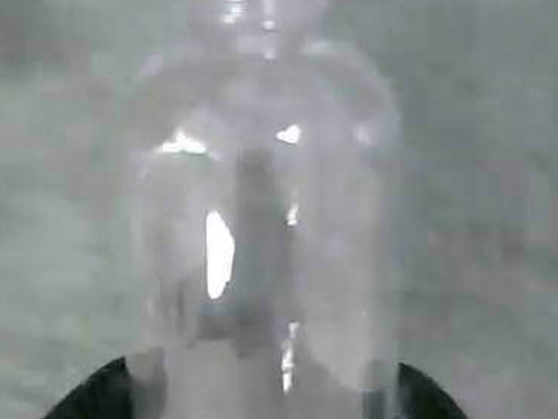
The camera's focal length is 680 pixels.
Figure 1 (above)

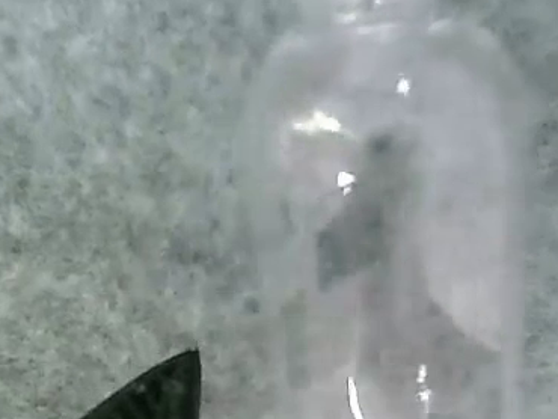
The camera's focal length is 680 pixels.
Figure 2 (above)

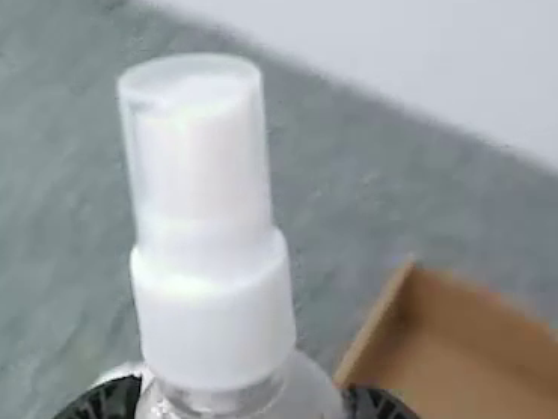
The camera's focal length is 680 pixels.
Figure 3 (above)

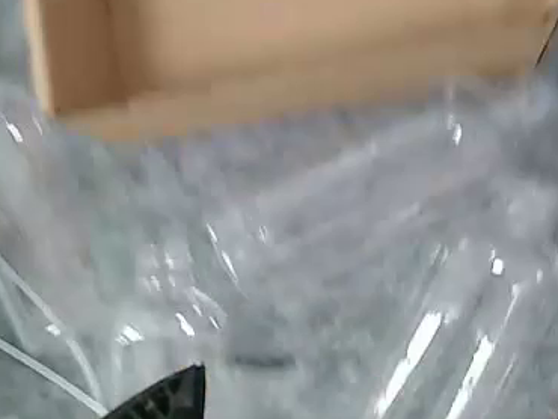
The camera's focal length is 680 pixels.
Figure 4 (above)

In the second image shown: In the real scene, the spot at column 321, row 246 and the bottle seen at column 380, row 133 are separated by 1 inch, point to point.
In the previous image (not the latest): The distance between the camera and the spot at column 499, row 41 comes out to 17 inches.
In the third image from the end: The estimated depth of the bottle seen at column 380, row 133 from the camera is 5 inches.
